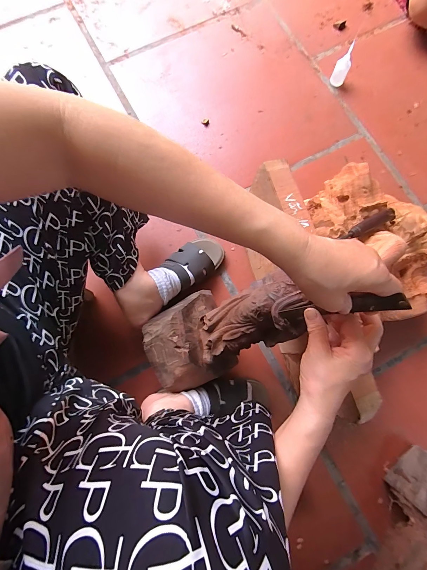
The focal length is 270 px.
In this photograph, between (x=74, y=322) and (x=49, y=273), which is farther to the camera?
(x=74, y=322)

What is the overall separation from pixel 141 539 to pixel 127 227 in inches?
17.65

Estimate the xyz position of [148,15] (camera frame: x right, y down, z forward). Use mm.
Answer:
(-188, -771, 769)

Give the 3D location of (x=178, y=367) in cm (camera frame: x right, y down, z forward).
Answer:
(-5.9, 14.2, 46.1)

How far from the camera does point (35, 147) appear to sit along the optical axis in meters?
0.176

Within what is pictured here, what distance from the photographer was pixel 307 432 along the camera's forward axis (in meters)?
0.272

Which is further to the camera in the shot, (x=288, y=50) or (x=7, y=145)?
(x=288, y=50)

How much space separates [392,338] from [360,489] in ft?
1.038

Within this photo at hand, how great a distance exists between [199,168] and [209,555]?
234 mm

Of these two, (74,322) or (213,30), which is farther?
(213,30)

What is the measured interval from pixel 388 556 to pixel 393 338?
1.281ft

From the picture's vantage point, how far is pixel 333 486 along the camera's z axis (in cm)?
55.4

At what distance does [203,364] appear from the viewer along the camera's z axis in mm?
459

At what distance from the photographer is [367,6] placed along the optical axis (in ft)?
2.602

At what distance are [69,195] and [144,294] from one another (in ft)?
0.664

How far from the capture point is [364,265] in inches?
9.47

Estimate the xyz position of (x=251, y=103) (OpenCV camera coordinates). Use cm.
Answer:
(10.1, -48.1, 70.9)

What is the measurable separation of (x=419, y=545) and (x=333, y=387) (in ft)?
1.404

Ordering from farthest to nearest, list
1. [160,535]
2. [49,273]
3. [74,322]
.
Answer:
[74,322] > [49,273] > [160,535]

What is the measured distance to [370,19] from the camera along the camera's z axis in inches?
31.01

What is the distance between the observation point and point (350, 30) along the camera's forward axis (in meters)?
0.780

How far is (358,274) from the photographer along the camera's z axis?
23.8cm

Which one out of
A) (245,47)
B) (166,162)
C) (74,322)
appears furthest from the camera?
(245,47)
